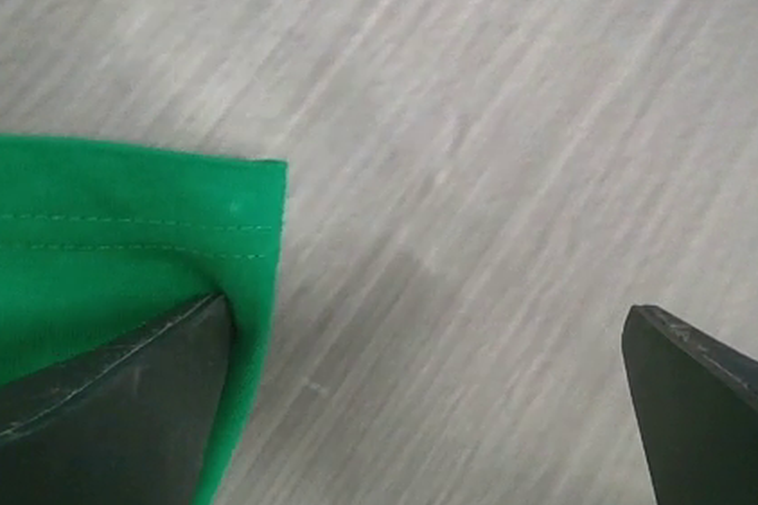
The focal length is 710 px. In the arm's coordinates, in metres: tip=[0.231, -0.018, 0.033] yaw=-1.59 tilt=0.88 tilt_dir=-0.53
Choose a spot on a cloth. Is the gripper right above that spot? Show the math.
Cloth: at (11, 250)
Going straight down, the gripper lands at: (367, 299)
Gap right in the picture: about -0.074 m
Gap up in the picture: about 0.019 m
Picture right, in the arm's axes = (cos(yaw), sin(yaw)) = (cos(-1.59), sin(-1.59)) = (-0.019, -1.000)
Picture up, in the arm's axes = (-sin(yaw), cos(yaw)) = (1.000, -0.019)
Move = gap right * picture right + gap up * picture up = -0.074 * (-0.019, -1.000) + 0.019 * (1.000, -0.019) = (0.020, 0.074) m
Target = tip + move = (0.231, -0.018) + (0.020, 0.074) = (0.251, 0.056) m
Distance to move = sqrt(0.020^2 + 0.074^2) = 0.077 m
Lined up (within 0.02 m)? 0.077 >= 0.02, so no
